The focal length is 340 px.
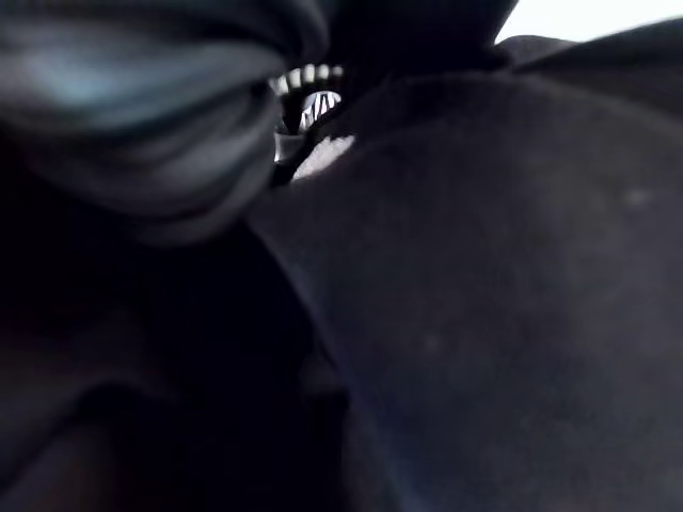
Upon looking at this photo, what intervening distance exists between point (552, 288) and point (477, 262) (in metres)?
0.01

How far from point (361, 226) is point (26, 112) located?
3.91 inches

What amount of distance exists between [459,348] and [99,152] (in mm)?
86

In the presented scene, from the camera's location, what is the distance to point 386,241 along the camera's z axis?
2.89 inches

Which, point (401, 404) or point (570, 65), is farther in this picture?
point (570, 65)

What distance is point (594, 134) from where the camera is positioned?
0.08m

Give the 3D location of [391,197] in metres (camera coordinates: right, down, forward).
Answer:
(0.015, -0.017, 0.079)

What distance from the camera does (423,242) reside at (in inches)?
2.97

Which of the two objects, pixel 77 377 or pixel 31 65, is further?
pixel 31 65

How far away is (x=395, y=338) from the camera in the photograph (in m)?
0.06

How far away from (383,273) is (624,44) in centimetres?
11.2

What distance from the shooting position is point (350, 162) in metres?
0.08

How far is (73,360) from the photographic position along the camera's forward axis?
62 millimetres

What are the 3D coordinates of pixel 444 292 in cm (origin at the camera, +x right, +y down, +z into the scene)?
(2.3, 0.4, 6.5)

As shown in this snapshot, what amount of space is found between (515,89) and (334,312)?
0.259 ft

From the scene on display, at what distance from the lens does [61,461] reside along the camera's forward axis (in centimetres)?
5.3

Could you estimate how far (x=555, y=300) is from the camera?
65mm

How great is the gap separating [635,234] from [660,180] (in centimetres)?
1.7

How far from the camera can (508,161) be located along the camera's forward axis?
0.09 meters

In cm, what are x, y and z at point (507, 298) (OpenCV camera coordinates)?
(3.5, 0.5, 6.5)

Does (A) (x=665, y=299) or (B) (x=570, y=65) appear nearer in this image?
(A) (x=665, y=299)
